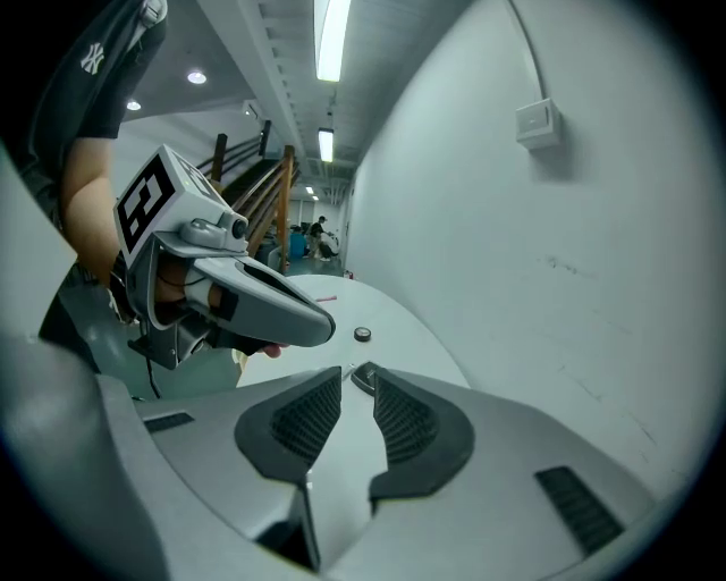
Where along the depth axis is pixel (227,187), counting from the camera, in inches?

105.8 in

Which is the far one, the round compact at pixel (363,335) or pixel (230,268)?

the round compact at pixel (363,335)

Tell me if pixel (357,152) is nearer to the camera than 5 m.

yes

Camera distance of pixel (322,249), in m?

4.883 m

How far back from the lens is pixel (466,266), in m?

0.431 m

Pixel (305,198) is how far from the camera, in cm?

462.8 cm

